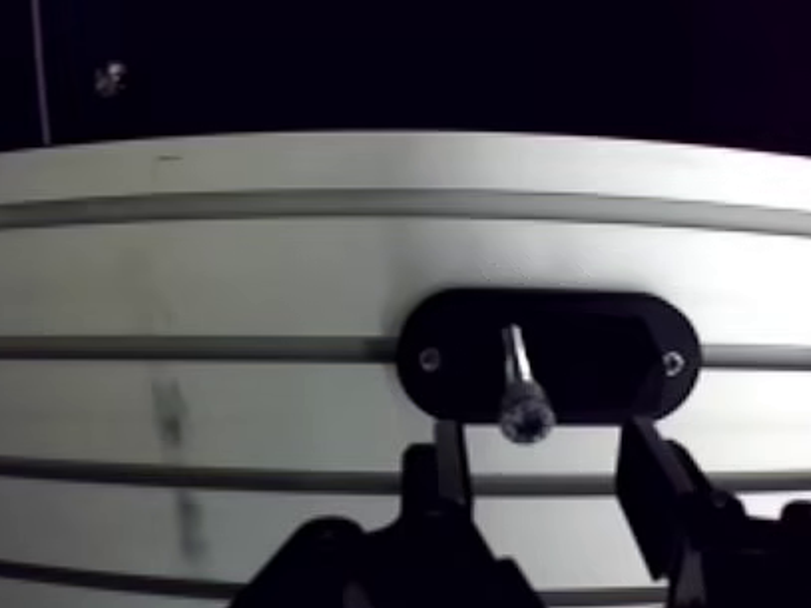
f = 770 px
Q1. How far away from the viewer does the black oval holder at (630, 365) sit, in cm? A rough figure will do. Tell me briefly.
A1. The distance from the camera to the black oval holder at (630, 365) is 25 centimetres.

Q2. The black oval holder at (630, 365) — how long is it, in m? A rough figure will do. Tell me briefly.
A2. A ruler laid along the black oval holder at (630, 365) would read about 0.10 metres.

